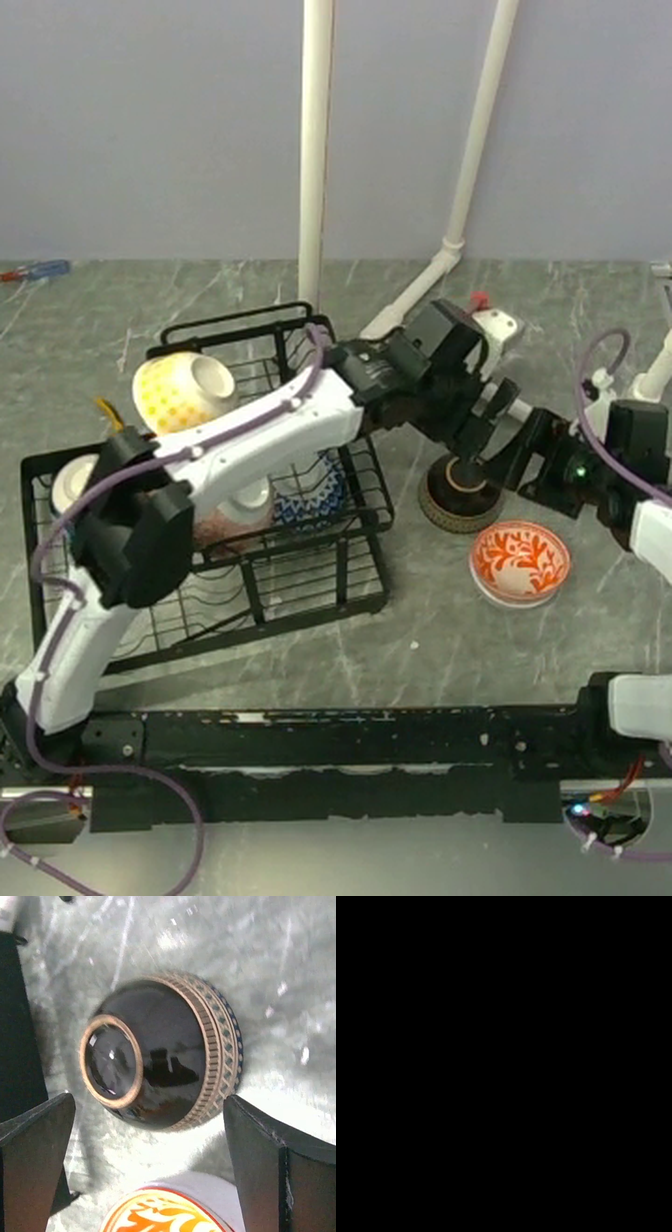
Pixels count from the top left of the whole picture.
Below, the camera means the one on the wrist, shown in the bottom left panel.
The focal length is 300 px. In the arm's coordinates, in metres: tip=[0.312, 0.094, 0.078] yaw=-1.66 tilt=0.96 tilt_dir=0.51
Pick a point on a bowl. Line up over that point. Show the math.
Bowl: at (166, 1053)
Where the gripper would land: (176, 1092)
Gap right in the picture: about -0.003 m
Gap up in the picture: about 0.021 m
Picture right, in the arm's axes = (cos(yaw), sin(yaw)) = (cos(-1.66), sin(-1.66)) = (-0.089, -0.996)
Picture up, in the arm's axes = (-sin(yaw), cos(yaw)) = (0.996, -0.089)
Move = gap right * picture right + gap up * picture up = -0.003 * (-0.089, -0.996) + 0.021 * (0.996, -0.089) = (0.021, 0.001) m
Goal = tip + move = (0.312, 0.094) + (0.021, 0.001) = (0.333, 0.095) m
Distance to move = sqrt(0.021^2 + 0.001^2) = 0.021 m
Already lined up (within 0.02 m)? 0.021 >= 0.02, so no
